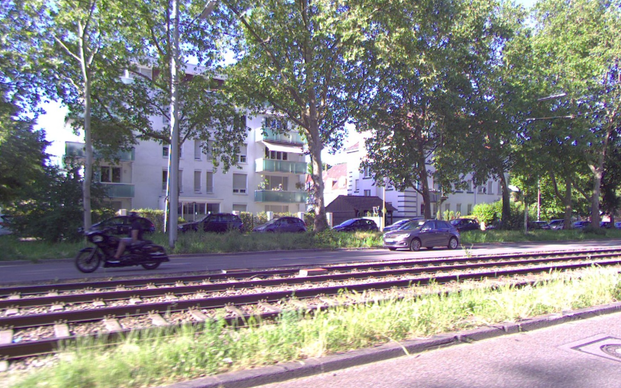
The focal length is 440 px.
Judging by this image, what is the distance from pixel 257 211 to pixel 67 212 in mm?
24907

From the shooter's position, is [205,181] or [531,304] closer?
[531,304]

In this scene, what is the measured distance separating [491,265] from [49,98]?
24.5m

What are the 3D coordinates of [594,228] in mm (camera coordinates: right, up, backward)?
(24279, -2890, -38018)

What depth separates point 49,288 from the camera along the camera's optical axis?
8.64 metres

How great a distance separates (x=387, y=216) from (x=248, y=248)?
39208 millimetres

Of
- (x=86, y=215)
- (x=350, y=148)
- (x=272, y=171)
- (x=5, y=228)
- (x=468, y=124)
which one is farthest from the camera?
(x=350, y=148)

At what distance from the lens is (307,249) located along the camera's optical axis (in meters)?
20.8

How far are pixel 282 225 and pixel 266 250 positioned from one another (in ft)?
32.2

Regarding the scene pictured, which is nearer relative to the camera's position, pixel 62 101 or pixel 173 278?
pixel 173 278

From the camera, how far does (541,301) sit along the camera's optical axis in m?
6.75

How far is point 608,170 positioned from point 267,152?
128 feet

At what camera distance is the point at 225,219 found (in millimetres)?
21260

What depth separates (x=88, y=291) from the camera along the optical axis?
882 centimetres

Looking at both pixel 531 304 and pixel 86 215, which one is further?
pixel 86 215

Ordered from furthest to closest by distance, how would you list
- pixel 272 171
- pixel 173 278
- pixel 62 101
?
1. pixel 272 171
2. pixel 62 101
3. pixel 173 278

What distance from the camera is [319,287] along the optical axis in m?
9.56

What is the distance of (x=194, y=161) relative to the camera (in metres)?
40.2

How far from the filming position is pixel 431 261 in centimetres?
1474

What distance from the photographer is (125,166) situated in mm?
36932

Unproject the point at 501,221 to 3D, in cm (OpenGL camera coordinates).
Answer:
(1681, -237, -3896)

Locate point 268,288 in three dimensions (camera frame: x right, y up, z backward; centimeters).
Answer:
(-94, -200, -951)

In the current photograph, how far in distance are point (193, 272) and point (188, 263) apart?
2998mm
